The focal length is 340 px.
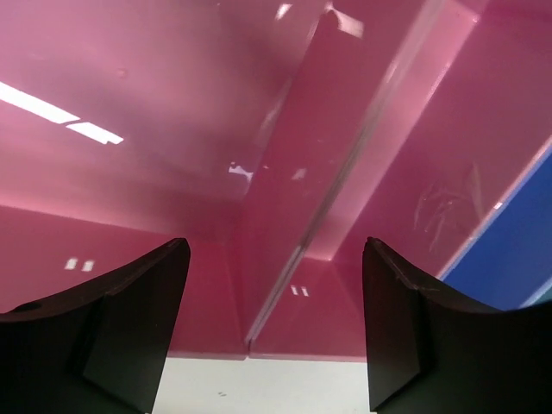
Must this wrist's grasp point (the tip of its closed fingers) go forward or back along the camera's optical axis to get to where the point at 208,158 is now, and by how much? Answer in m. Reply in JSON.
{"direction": "forward", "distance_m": 0.019}

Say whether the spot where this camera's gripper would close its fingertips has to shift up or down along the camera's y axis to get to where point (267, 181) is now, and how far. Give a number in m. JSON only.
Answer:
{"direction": "up", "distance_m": 0.030}

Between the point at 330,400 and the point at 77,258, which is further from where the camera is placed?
the point at 330,400

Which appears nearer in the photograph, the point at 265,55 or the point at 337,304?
the point at 265,55

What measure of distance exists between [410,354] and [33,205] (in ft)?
0.57

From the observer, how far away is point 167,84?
14.6cm

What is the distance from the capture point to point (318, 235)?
0.21 meters

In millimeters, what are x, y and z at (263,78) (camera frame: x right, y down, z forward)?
(-6, -60, 153)

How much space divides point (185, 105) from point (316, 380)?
278mm

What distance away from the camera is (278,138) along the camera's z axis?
0.16 metres

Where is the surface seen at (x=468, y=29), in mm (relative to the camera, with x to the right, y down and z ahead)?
(93, -87, 162)

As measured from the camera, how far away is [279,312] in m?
0.17

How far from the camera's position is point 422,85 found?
0.569 feet

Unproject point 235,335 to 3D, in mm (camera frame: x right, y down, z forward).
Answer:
(-18, 56, 150)

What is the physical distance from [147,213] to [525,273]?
0.21 m

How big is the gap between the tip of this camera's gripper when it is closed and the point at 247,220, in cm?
3.1

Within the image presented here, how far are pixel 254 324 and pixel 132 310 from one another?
6.0 centimetres

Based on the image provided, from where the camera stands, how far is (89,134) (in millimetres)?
150

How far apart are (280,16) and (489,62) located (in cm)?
9.5

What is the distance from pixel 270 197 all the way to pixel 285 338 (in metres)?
0.07

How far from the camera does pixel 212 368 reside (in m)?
0.27

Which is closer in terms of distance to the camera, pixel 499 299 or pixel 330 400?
pixel 499 299

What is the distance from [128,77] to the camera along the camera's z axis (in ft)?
0.46

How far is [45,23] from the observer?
0.413ft

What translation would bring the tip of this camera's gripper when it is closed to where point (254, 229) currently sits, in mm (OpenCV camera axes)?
(-4, -7, 17)

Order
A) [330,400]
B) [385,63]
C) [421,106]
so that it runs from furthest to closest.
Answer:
[330,400] → [421,106] → [385,63]

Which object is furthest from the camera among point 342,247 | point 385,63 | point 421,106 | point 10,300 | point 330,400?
point 330,400
